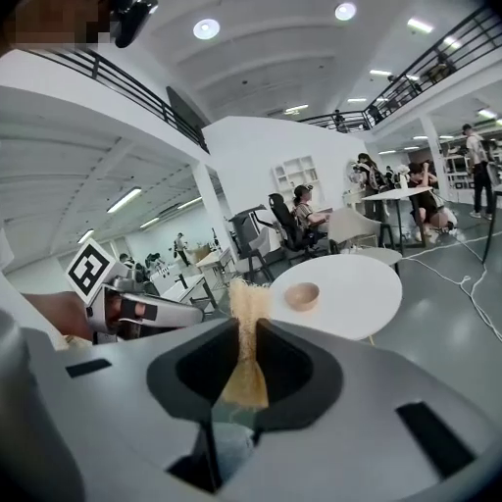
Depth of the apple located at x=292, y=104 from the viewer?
I don't see an apple.
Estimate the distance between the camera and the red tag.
I can't find the red tag in this picture.
Give the pixel coordinates of the bowl.
x=303, y=295
Give a pixel on any table, and its distance along the optical axis in inches.
x=357, y=289, 16.8 inches
